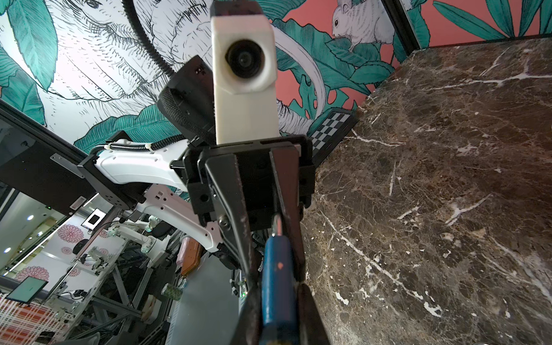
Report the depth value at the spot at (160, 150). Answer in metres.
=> Its depth is about 0.323 m.
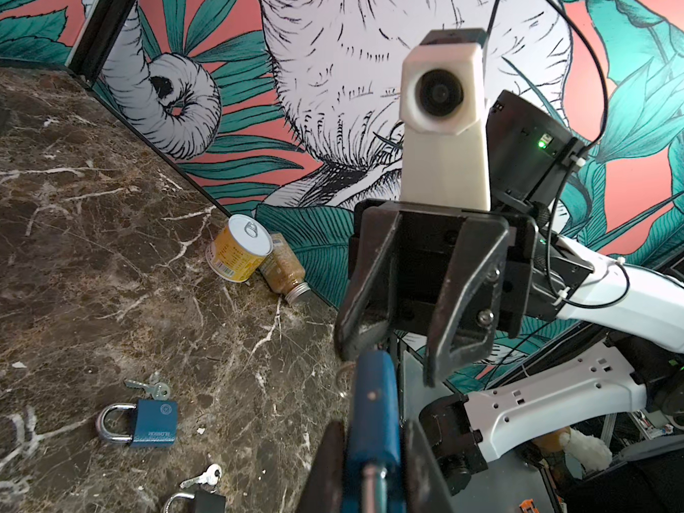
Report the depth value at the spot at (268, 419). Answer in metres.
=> Its depth is about 0.427 m.
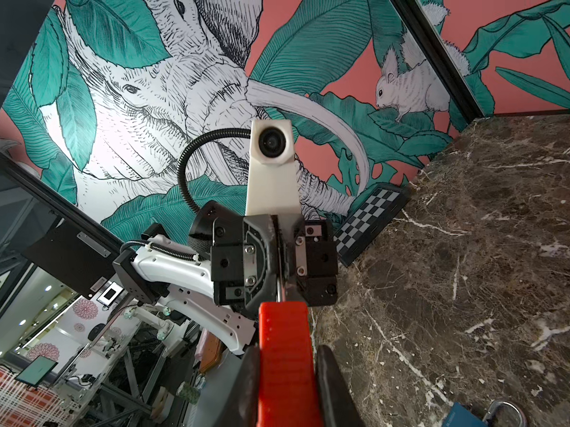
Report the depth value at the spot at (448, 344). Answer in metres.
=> Its depth is about 0.353 m.
